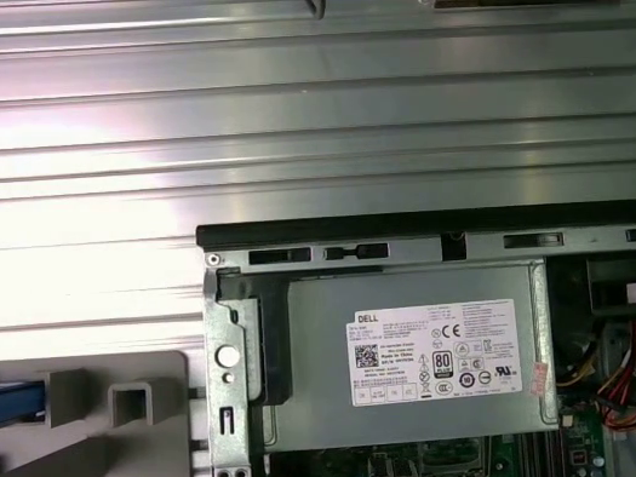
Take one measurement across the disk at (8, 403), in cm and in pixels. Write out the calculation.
True size ≈ 2.5 cm
Endpoints: (7, 384), (11, 424)
Apparent size = sqrt((11 - 7)^2 + (424 - 384)^2) = 40 px
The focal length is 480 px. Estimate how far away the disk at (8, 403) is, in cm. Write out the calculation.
Distance from the camera = focal length * true size / apparent size = 480 * 2.5 / 40 = 30.0 cm
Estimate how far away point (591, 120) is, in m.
0.390
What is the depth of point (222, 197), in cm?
38.0
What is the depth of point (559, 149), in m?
0.388
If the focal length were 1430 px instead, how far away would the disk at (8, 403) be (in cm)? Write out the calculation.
Distance from the camera = focal length * true size / apparent size = 1430 * 2.5 / 40 = 89.4 cm
